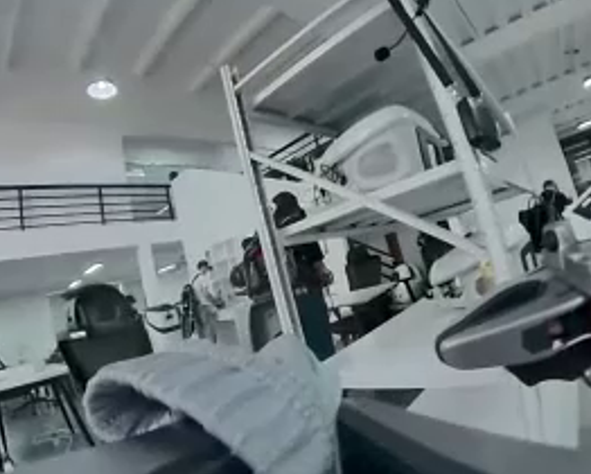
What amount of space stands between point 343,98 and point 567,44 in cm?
371.0

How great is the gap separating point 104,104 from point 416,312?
7.592 m

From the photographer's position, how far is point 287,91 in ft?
3.334

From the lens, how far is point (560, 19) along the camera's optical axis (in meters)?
2.235

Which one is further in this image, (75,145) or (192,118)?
(192,118)

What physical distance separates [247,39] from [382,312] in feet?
19.289

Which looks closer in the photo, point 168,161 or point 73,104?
point 73,104

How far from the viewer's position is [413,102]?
124.4cm

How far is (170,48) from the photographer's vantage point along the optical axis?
238.21 inches

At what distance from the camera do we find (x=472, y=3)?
213.5 cm

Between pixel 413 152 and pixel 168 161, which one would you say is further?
pixel 168 161

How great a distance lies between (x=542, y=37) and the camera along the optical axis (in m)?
2.685

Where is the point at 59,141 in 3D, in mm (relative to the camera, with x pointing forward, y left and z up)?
(5799, 4626, 1845)

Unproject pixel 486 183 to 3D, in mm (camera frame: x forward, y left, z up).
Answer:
(592, -363, 100)

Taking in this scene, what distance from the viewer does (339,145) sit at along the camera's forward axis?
1.018 metres

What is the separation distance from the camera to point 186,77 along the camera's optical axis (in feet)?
23.612

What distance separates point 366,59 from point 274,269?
0.673m

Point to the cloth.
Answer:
[260, 418]
